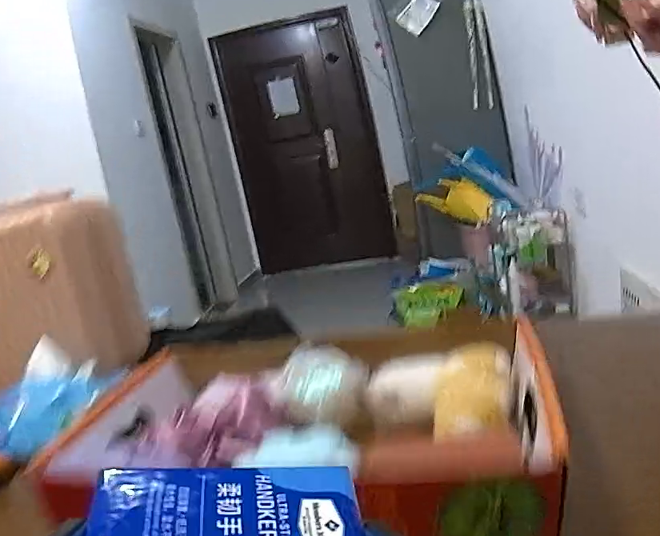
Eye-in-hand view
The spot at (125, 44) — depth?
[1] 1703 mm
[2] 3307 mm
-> [2]
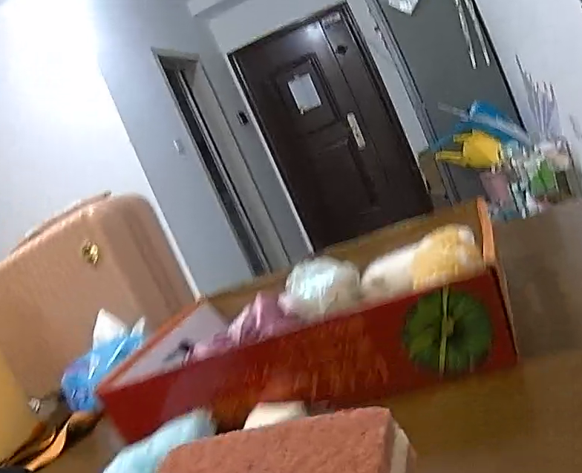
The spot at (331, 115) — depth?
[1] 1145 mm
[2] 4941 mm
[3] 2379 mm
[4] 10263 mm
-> [2]
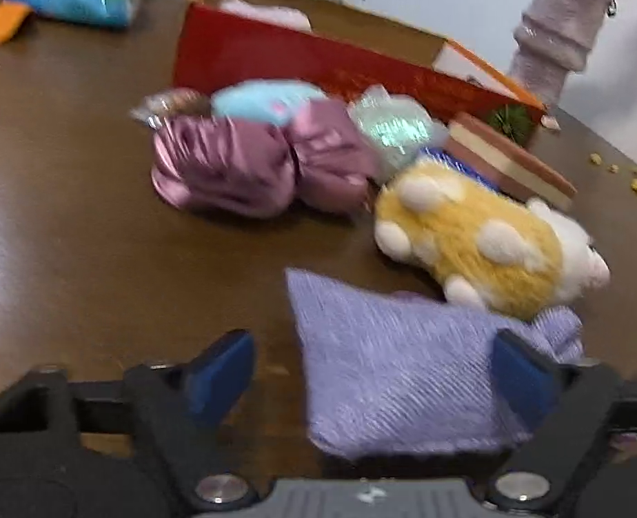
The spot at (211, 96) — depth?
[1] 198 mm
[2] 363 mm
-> [2]
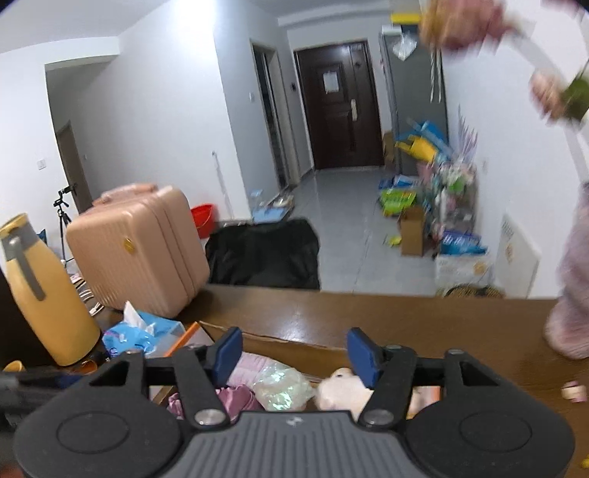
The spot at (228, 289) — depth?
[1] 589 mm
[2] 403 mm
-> [1]
